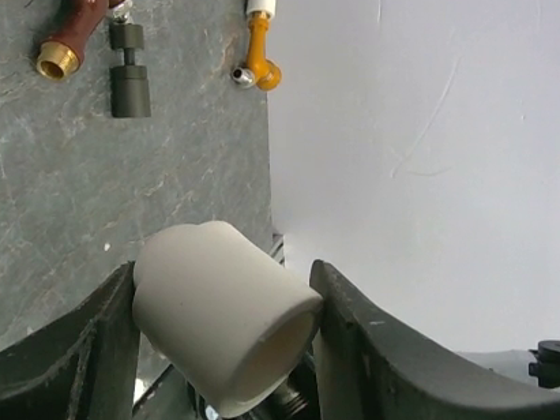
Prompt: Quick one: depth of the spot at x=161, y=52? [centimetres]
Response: The depth is 48.1 cm.

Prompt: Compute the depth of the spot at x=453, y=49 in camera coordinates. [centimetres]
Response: Its depth is about 78.0 cm.

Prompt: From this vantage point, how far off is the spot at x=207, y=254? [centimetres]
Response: Approximately 12.8 cm.

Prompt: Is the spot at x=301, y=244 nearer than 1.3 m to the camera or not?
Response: Yes

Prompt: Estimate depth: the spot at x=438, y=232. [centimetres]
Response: About 85.7 cm from the camera.

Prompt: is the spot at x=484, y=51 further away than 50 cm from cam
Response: Yes

